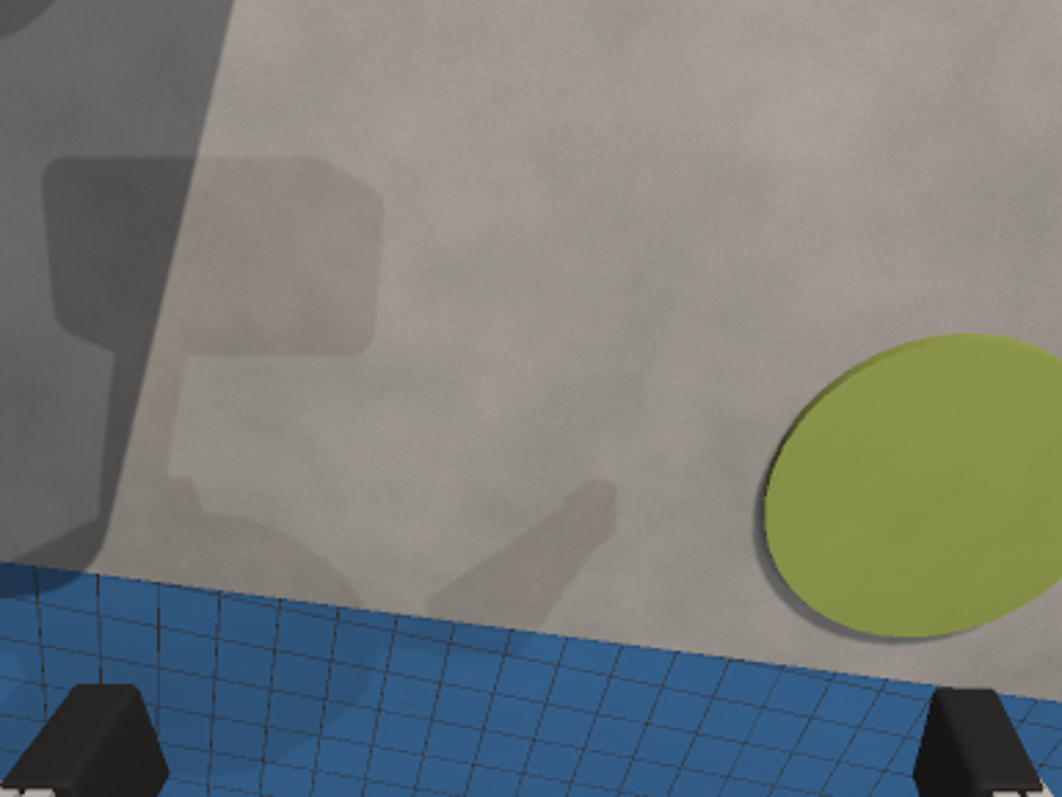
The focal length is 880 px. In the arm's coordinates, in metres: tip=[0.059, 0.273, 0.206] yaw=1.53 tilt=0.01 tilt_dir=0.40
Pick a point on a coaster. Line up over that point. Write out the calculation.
Coaster: pixel (939, 486)
Spot straight below the gripper: (581, 358)
Error right in the picture ≈ 0.094 m
Error up in the picture ≈ -0.033 m
Picture right, in the arm's axes = (cos(yaw), sin(yaw)) = (cos(1.53), sin(1.53)) = (0.041, 0.999)
Picture up, in the arm's axes = (-sin(yaw), cos(yaw)) = (-0.999, 0.041)
Move = error right · picture right + error up · picture up = 0.094 · (0.041, 0.999) + (-0.033) · (-0.999, 0.041) = (0.037, 0.093) m
New position = tip + move = (0.059, 0.273) + (0.037, 0.093) = (0.096, 0.366) m
Distance to move = √(0.037² + 0.093²) = 0.100 m
Lined up before moving (within 0.02 m)? 0.100 ≥ 0.02, so no
